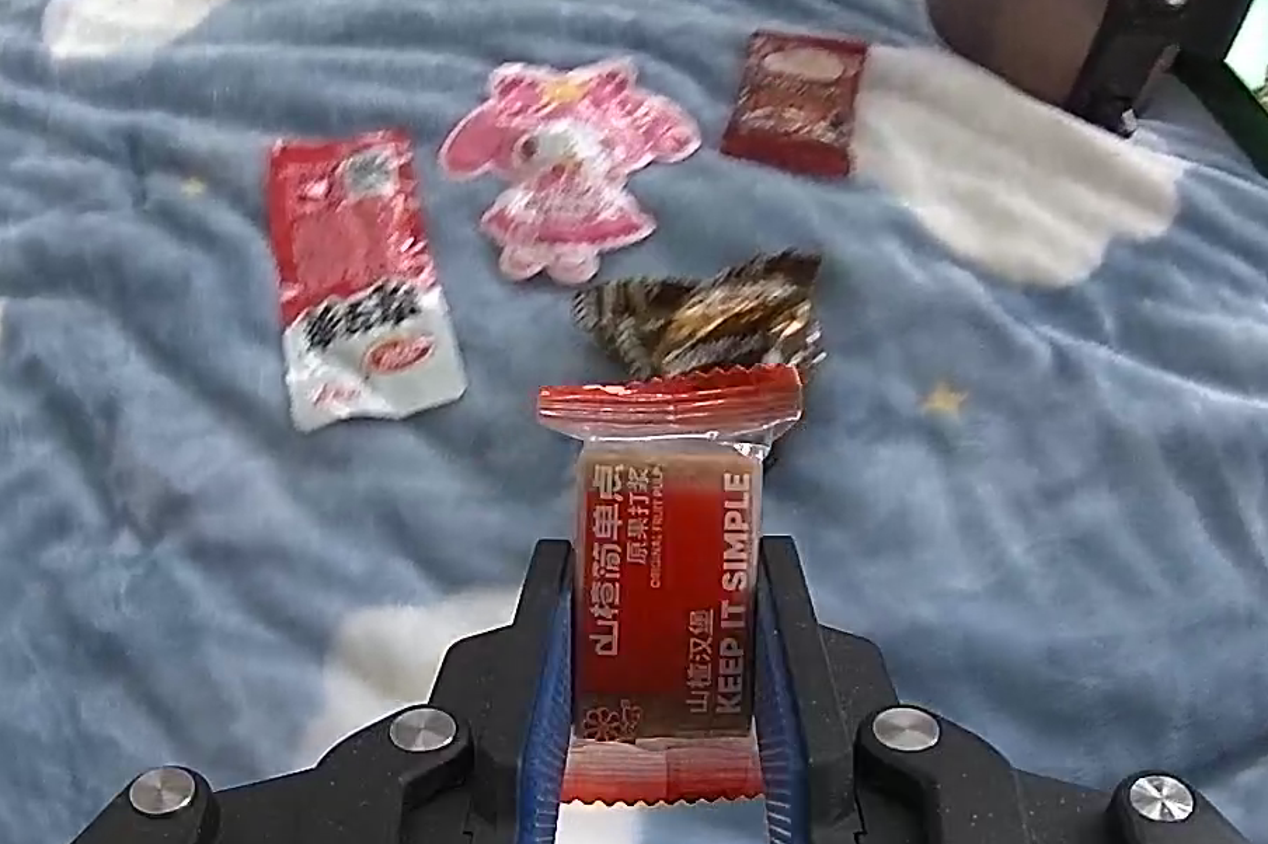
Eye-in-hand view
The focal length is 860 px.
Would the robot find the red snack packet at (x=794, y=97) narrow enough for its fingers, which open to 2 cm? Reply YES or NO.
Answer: NO
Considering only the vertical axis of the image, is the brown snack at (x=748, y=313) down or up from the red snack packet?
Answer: down
